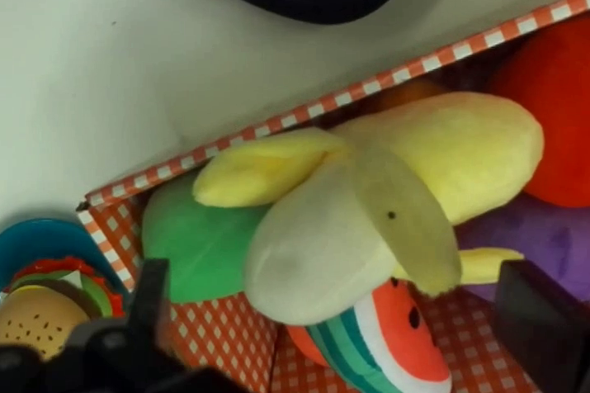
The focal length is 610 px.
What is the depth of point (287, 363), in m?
0.363
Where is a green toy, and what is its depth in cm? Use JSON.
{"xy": [201, 254], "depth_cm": 25.3}
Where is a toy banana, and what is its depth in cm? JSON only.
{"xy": [384, 191], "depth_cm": 17.7}
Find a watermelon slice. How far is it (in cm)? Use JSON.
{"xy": [403, 345], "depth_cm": 26.7}
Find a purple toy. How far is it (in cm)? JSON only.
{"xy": [569, 248], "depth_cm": 26.6}
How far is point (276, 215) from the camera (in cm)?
21.5
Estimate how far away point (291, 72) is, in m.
0.319
